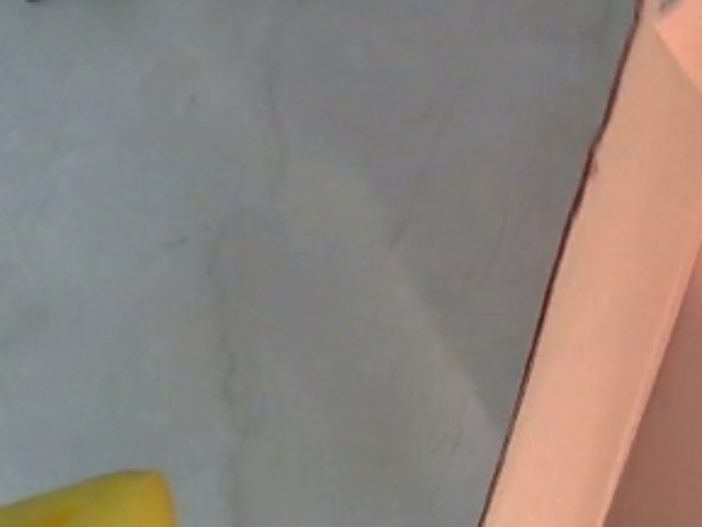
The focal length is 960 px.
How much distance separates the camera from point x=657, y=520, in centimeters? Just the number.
29.2
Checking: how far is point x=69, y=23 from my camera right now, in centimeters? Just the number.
34.7
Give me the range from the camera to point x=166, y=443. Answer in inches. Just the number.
13.4
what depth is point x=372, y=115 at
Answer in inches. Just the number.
12.4
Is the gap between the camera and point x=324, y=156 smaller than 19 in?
yes
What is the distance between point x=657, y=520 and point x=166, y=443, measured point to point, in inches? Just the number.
6.4
